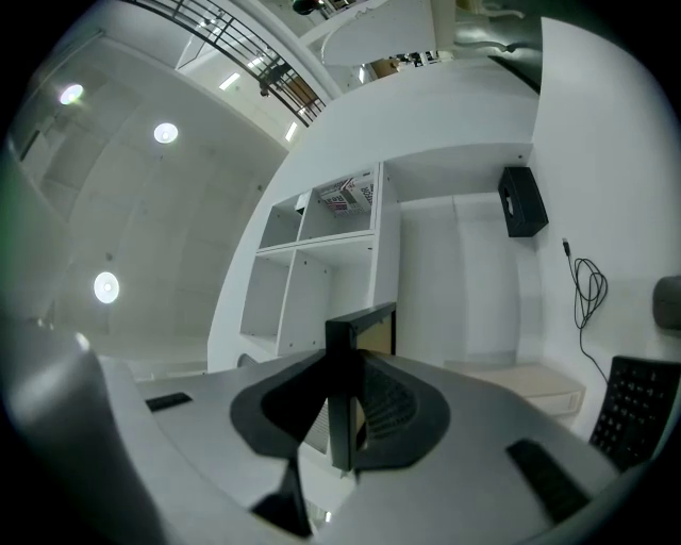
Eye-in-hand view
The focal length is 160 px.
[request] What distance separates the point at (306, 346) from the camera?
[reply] roughly 62.1 cm
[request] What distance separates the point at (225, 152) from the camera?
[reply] roughly 328.0 cm
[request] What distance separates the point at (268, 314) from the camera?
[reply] roughly 80.6 cm
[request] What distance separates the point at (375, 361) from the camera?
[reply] roughly 8.6 cm
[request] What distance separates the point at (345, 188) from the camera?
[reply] roughly 58.6 cm
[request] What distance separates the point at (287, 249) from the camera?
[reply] roughly 62.2 cm
